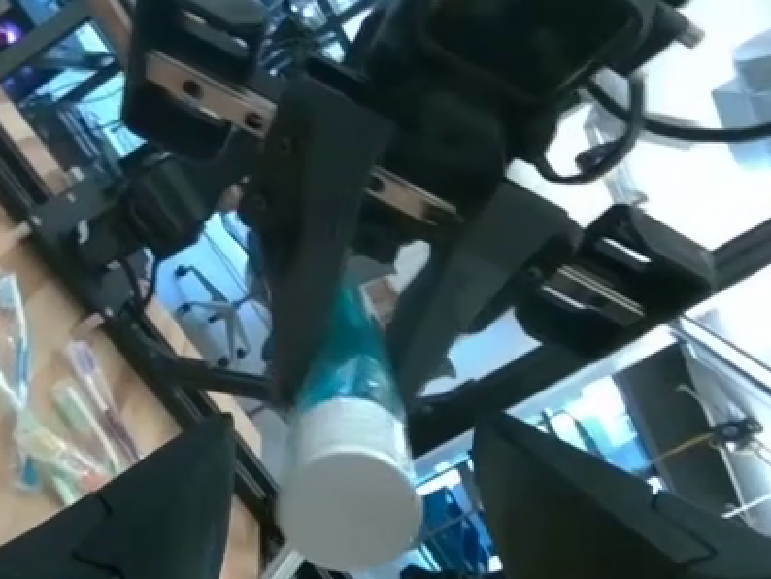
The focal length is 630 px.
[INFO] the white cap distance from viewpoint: 9.7 centimeters
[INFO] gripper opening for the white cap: 2.0 centimeters
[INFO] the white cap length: 2.8 centimeters
